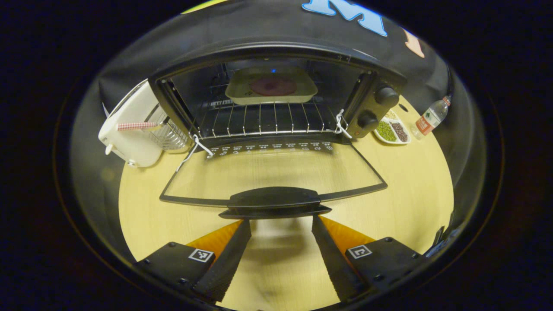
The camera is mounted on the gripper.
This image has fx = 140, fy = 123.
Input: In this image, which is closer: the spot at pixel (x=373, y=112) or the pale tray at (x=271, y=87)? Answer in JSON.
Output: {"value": "spot at pixel (x=373, y=112)"}
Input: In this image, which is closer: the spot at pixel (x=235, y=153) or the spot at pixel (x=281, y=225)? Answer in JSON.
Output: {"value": "spot at pixel (x=281, y=225)"}
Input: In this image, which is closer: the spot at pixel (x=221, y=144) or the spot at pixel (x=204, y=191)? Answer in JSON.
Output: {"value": "spot at pixel (x=204, y=191)"}
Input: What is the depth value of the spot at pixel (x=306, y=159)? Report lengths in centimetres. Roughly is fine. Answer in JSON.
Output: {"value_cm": 23}
